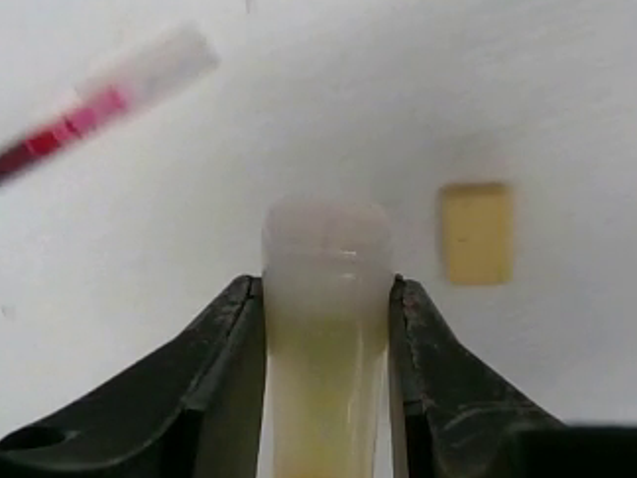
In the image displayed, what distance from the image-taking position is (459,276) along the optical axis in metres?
0.26

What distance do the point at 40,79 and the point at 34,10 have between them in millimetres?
21

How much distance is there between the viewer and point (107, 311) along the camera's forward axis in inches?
11.12

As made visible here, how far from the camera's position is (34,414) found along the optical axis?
30.5cm

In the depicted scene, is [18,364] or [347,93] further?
[18,364]

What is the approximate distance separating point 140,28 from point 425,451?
0.645ft

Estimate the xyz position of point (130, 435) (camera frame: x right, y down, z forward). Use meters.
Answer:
(-0.018, 0.019, 0.076)

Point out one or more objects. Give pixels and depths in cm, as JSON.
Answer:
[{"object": "pale yellow tube", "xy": [325, 410], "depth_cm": 15.7}, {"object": "small yellow block", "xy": [476, 233], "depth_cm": 25.0}]

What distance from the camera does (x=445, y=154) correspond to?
0.25 metres

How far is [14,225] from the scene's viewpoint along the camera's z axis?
0.27 meters

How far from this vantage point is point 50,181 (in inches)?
10.28

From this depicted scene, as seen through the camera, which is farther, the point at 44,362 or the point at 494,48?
the point at 44,362

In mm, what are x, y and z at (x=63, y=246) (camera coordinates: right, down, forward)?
(-88, 2, 272)

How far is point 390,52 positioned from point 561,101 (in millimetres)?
57

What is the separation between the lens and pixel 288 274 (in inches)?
5.49

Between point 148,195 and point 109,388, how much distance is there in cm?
17.3

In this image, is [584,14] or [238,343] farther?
[584,14]

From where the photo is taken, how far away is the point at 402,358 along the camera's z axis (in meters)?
0.10
